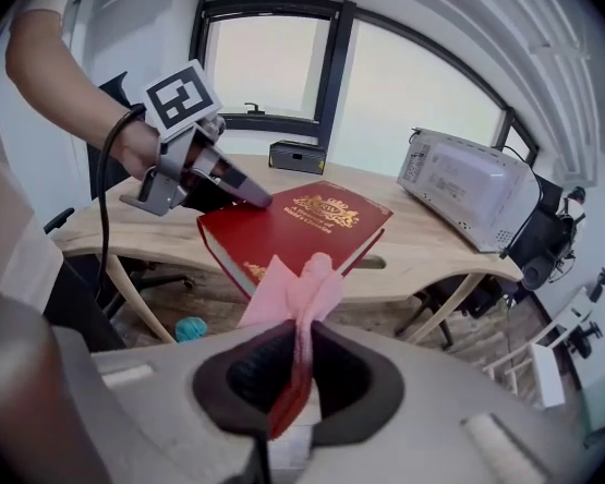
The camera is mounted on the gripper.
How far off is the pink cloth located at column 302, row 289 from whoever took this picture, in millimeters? Approximately 118 millimeters.
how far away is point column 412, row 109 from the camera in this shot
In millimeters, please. The depth is 870 millimeters.
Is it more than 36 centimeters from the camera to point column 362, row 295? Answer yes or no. no
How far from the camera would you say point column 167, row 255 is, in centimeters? Roughly 19.7 centimeters.
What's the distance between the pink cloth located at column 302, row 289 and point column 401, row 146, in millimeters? approx 1430 millimeters
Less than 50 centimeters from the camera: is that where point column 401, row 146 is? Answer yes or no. no
